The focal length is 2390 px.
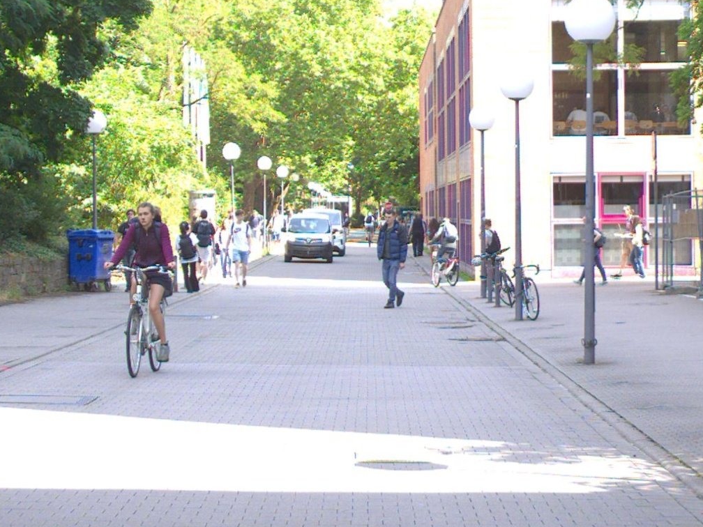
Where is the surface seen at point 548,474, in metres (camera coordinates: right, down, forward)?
(1.24, 1.32, 15.09)

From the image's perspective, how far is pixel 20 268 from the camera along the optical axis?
47.8 m

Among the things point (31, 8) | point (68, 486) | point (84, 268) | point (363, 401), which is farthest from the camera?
point (84, 268)

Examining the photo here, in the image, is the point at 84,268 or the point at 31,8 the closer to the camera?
the point at 31,8

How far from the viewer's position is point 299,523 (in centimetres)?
1247

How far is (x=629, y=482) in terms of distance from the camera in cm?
1443

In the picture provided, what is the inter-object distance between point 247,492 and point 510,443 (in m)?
3.66

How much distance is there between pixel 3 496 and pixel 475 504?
8.72 ft

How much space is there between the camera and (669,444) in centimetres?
1692

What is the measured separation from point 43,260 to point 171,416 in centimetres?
3036

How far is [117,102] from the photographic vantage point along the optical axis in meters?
61.0

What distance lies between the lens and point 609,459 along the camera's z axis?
15.9 m

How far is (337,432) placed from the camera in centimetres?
1789

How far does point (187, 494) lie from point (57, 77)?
1496 inches

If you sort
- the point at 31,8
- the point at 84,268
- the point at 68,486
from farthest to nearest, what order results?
the point at 84,268 > the point at 31,8 > the point at 68,486

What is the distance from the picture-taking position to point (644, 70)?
2453 inches

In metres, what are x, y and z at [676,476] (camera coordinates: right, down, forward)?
(2.05, 1.33, 15.05)

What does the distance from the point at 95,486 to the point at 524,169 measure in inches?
1922

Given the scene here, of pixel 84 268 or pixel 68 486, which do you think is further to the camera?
pixel 84 268

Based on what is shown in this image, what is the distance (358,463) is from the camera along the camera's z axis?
1569 centimetres

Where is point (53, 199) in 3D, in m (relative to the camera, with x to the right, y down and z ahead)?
(-6.37, -1.35, 51.15)

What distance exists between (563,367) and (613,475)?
11.2 metres
